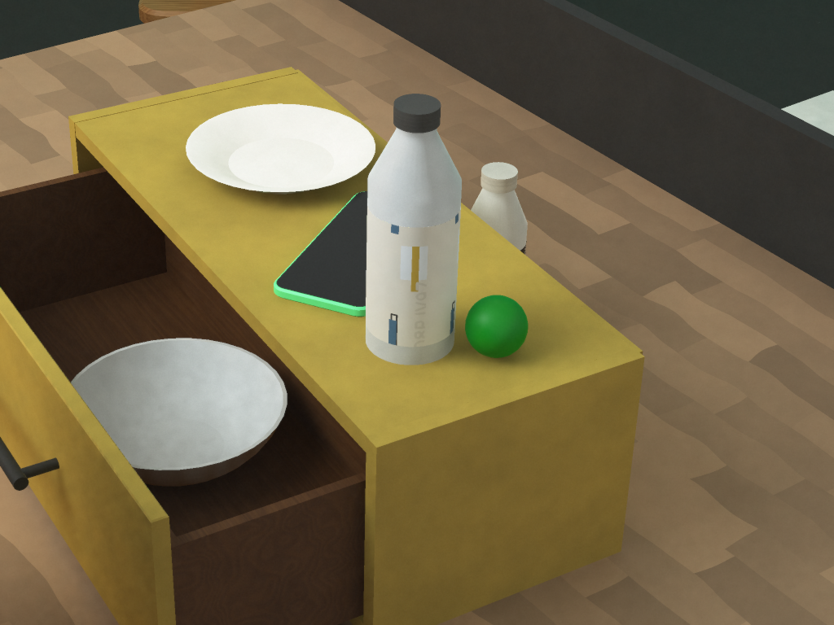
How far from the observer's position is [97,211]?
4.910 ft

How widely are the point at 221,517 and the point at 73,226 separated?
13.42 inches

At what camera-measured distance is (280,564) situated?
1.138 metres

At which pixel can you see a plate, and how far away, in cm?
(280, 148), 142.6 cm

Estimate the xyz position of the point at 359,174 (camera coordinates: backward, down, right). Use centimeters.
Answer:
(-140.1, -11.1, -4.6)

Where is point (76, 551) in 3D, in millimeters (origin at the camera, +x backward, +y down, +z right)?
(-1236, 170, -241)

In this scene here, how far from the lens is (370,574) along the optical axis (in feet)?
3.815

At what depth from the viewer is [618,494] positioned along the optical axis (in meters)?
1.254

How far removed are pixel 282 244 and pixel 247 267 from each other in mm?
41

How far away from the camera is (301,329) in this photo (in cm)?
121.0

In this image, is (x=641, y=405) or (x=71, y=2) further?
(x=71, y=2)

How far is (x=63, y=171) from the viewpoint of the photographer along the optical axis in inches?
68.99

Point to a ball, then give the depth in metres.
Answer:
(496,326), 1.160 metres

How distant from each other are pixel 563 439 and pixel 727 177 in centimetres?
56.6

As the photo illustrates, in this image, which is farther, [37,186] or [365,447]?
[37,186]

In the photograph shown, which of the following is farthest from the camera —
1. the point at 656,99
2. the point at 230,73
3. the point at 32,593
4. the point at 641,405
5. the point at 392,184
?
the point at 230,73

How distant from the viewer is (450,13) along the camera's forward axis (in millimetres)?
1956

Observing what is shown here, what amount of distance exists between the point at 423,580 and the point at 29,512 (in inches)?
12.60

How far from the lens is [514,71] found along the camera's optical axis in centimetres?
189.4
